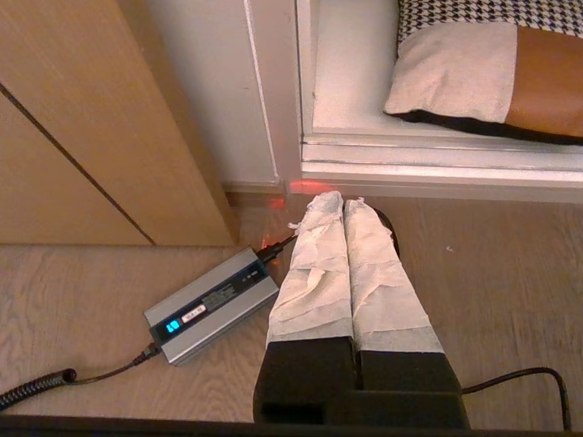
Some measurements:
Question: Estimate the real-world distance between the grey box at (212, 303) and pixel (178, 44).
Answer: Roughly 15.6 inches.

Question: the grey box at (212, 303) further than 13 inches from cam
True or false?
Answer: True.

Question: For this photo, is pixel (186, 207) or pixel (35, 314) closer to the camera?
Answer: Pixel (186, 207).

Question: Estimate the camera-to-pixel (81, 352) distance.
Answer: Roughly 27.0 inches.

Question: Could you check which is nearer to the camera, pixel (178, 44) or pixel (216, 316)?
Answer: Pixel (178, 44).

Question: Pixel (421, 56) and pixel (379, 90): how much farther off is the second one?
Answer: Roughly 5.1 inches.

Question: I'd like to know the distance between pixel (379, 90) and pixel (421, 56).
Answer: Roughly 5.4 inches.

